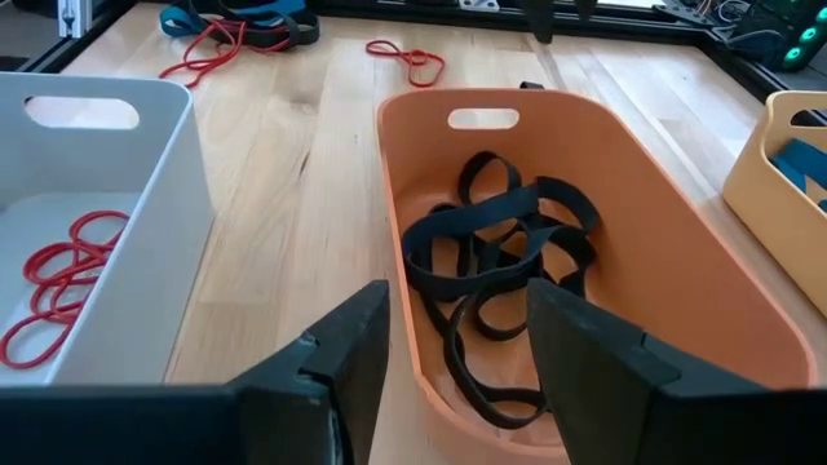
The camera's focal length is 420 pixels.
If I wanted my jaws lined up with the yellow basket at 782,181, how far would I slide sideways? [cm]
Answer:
I'd say 23.2 cm right.
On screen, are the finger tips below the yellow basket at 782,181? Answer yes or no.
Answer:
Yes.
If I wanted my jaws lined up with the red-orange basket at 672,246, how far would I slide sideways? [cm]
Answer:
I'd say 11.9 cm right.
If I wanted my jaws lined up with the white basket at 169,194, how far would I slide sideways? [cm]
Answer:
I'd say 12.1 cm left.
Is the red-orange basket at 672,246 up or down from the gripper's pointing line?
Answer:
Move the gripper down.
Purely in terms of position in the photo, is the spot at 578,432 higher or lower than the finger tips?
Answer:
In the photo, the spot at 578,432 appears lower than the finger tips.
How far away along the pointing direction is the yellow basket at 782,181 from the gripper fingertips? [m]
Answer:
Estimated 0.173 m.
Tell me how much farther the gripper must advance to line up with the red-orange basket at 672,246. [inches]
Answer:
Roughly 3.8 in.
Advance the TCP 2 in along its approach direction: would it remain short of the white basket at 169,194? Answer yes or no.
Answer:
yes
